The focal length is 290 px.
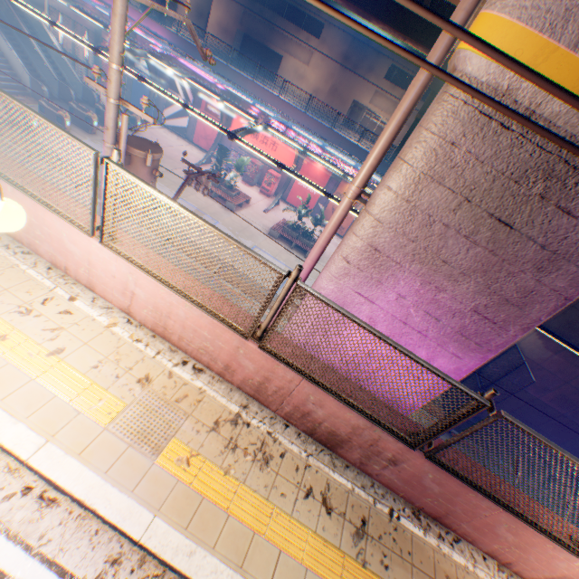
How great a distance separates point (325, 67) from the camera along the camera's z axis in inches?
1505

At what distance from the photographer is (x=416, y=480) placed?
399 cm

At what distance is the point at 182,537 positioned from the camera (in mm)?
2959

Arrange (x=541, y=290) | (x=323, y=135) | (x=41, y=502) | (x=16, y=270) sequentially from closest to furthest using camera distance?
(x=41, y=502) → (x=541, y=290) → (x=16, y=270) → (x=323, y=135)

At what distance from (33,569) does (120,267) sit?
10.3 ft

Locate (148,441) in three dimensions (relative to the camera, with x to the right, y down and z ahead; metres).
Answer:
(-1.67, 1.81, 3.43)

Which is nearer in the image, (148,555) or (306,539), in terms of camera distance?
(148,555)

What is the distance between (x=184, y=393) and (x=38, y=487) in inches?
64.3

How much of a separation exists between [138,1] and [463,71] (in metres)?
5.26

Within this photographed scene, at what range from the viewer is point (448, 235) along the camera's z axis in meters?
3.94

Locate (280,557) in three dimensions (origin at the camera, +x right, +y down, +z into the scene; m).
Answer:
(-0.10, 2.95, 3.19)

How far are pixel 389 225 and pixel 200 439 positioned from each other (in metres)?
3.84

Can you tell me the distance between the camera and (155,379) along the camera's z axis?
3994 millimetres

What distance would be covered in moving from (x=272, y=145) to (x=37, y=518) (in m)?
26.4

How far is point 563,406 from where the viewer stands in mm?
14500

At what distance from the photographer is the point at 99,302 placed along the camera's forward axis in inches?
175

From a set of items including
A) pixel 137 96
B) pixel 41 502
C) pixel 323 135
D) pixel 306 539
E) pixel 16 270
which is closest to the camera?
pixel 41 502

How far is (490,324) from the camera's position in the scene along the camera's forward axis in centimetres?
430

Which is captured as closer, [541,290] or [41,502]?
[41,502]

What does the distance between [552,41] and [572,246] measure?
7.25 feet

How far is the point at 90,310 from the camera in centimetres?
431

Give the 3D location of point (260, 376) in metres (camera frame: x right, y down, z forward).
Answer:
(-0.42, 1.23, 4.09)

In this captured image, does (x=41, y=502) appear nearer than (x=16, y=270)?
Yes
